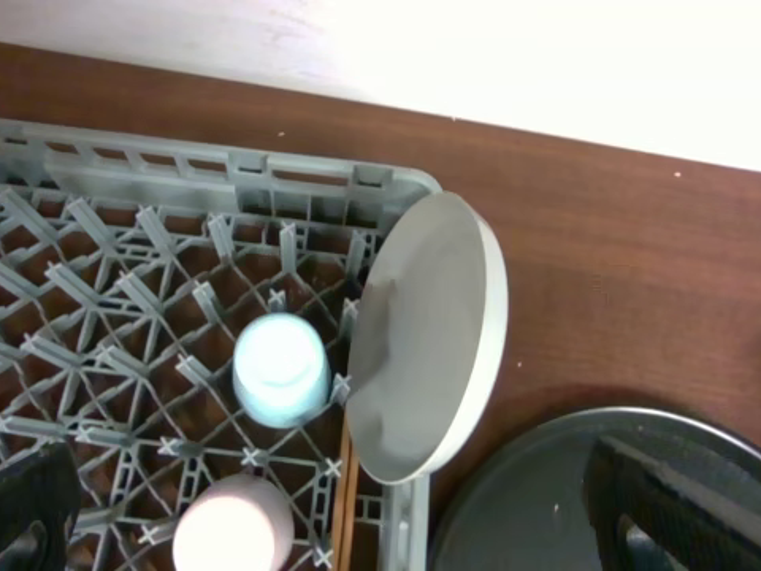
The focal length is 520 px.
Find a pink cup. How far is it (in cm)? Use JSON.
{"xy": [235, 524], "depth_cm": 29.3}
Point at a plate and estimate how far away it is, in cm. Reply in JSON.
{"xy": [428, 357], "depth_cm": 33.2}
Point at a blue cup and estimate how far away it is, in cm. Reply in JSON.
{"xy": [282, 368], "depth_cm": 32.5}
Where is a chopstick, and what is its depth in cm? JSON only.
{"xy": [346, 492], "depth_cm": 38.3}
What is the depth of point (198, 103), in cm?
52.6
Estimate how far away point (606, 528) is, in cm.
8.9
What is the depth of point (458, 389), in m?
0.260
